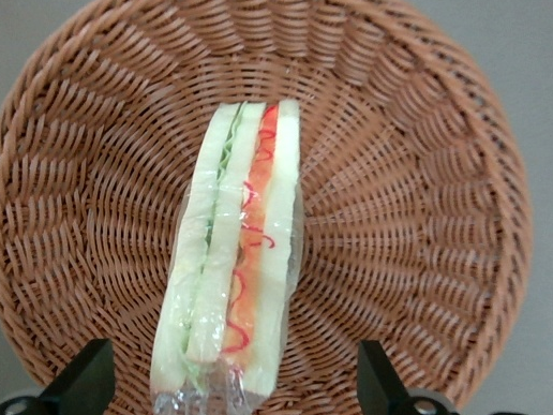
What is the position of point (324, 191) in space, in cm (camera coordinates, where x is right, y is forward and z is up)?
(2.9, 25.4, 1.0)

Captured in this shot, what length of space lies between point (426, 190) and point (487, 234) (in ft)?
0.153

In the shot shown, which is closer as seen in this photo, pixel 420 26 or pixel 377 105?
pixel 420 26

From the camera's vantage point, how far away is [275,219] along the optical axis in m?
0.176

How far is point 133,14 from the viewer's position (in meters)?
0.203

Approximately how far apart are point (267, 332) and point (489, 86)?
154 millimetres

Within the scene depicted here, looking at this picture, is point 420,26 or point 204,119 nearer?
point 420,26

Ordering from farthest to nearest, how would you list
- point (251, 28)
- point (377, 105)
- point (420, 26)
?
point (377, 105) > point (251, 28) > point (420, 26)

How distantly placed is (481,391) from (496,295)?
0.116m

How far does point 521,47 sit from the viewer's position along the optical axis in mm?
248

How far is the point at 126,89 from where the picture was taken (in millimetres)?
241

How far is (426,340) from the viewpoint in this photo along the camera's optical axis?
0.249 metres

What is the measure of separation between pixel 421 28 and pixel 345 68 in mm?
49

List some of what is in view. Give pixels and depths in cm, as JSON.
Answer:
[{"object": "sandwich", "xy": [240, 262], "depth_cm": 16.7}, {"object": "basket", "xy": [416, 197], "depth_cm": 25.3}]

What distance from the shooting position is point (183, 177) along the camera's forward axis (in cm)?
25.5

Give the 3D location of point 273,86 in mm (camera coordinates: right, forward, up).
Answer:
(-2, 245, 71)

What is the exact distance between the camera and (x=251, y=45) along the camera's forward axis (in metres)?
0.237

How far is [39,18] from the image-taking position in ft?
0.835
